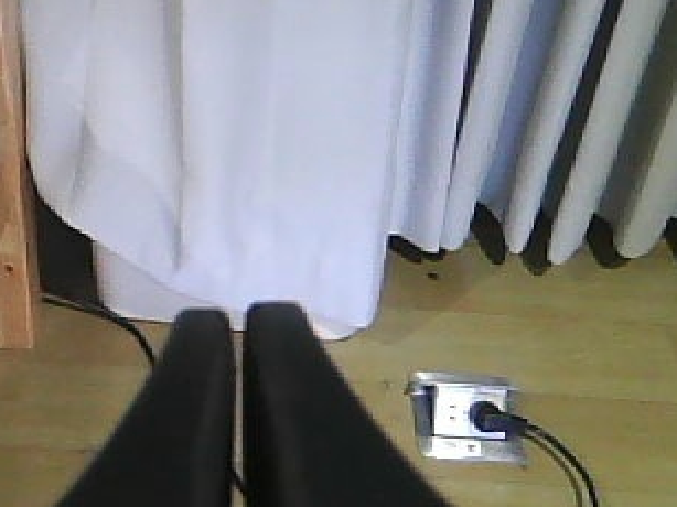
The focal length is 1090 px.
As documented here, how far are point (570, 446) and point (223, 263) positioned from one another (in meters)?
0.449

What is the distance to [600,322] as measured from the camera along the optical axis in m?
1.490

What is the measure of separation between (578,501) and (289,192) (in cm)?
45.9

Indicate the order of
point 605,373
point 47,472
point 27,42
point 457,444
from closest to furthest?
point 27,42 < point 47,472 < point 457,444 < point 605,373

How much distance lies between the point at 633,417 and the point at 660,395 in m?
0.056

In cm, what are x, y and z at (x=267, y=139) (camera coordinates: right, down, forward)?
(-7.5, -12.2, 117.9)

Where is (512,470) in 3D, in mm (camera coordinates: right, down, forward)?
(192, 239, 1297)

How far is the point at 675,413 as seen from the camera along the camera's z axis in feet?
4.550

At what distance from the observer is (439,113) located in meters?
1.344

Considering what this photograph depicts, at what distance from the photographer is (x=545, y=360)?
56.18 inches

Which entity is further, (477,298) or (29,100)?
(477,298)

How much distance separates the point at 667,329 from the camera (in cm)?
149.2

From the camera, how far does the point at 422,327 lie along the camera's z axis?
1444 millimetres

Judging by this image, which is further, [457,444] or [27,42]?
[457,444]

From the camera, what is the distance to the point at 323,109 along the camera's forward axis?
116.9cm

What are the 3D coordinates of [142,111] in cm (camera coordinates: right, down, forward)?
(-20.7, -14.9, 113.8)

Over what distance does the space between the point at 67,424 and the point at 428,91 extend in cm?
57.5

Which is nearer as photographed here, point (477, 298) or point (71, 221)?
point (71, 221)

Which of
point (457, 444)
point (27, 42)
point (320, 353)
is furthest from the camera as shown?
point (457, 444)

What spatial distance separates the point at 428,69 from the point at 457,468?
1.495ft

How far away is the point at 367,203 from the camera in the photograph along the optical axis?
1244 mm

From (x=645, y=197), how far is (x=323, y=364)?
1.414m

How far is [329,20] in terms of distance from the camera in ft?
3.651
